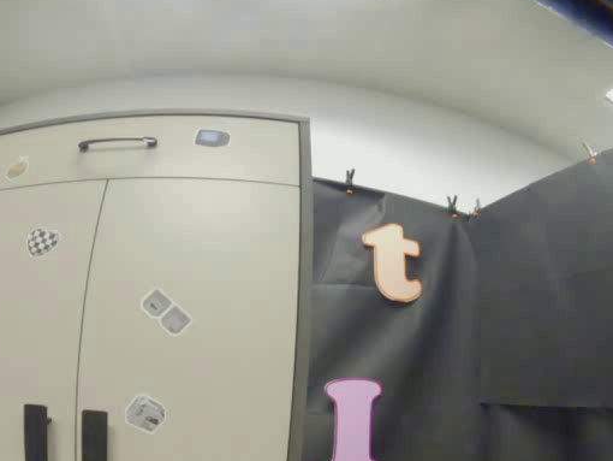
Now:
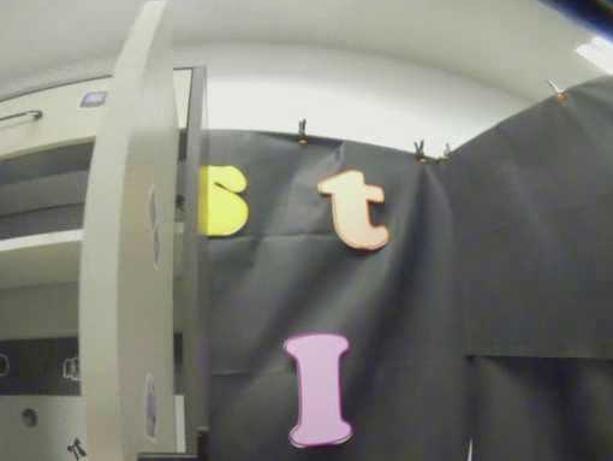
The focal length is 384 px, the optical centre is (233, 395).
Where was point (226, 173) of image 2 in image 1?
hidden
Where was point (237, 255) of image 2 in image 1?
hidden
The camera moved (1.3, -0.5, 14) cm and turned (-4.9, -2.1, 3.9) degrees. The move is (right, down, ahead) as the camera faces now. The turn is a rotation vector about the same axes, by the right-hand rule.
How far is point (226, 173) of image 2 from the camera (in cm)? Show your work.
Match in image 1: hidden, so can't triangulate
Estimated depth ~ 65.0 cm
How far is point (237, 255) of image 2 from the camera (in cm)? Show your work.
Match in image 1: hidden, so can't triangulate
Estimated depth ~ 67.5 cm
